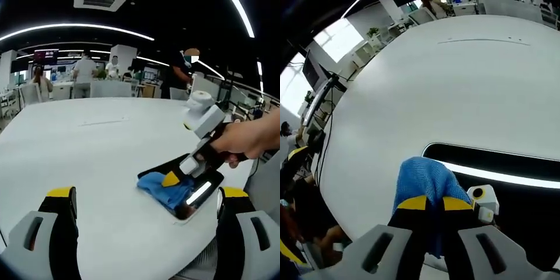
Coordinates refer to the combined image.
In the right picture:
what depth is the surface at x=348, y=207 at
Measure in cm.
About 18.0cm
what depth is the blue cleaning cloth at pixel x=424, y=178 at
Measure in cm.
About 10.8cm
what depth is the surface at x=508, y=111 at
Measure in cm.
About 13.4cm
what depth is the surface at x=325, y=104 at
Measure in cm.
About 241.6cm
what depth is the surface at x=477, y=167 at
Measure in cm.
About 12.5cm
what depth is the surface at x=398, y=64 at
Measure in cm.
About 32.4cm
